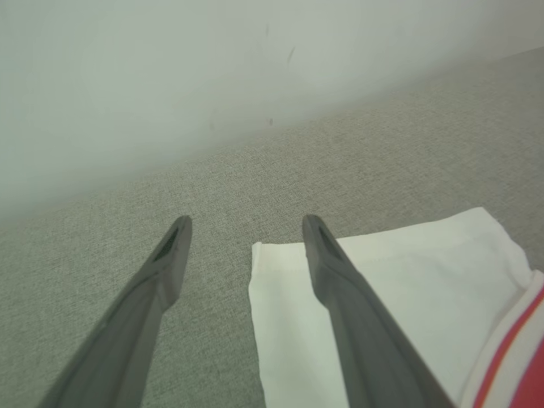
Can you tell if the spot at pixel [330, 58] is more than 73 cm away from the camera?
No.

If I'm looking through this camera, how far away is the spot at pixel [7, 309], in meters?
0.140 m.

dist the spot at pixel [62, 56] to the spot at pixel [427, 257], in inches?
13.5 in.

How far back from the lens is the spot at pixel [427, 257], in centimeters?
17.3 cm.

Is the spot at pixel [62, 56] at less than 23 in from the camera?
Yes.

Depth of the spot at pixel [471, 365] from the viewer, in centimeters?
13.4 cm.

